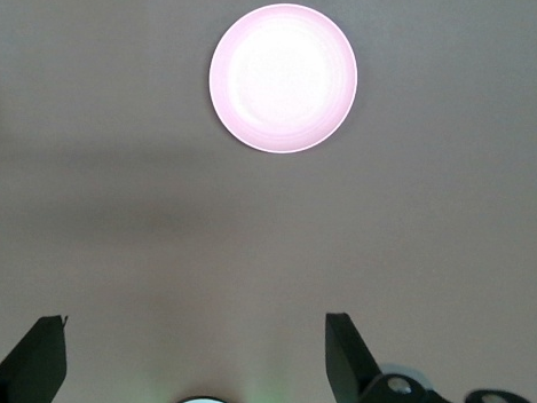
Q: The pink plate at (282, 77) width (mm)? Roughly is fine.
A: 198 mm
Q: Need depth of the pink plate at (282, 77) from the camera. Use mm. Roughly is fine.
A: 604 mm
